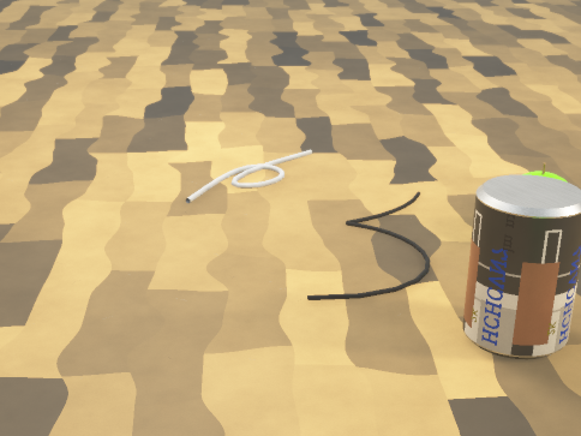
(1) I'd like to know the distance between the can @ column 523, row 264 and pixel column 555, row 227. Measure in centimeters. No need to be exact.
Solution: 3 centimetres.
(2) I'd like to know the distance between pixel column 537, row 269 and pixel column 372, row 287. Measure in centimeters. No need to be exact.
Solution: 16 centimetres.
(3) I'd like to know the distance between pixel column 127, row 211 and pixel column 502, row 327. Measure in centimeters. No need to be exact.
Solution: 40 centimetres.
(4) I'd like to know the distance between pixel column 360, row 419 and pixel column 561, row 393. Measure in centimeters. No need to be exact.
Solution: 13 centimetres.
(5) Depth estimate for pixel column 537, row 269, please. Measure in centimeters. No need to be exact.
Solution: 56 centimetres.
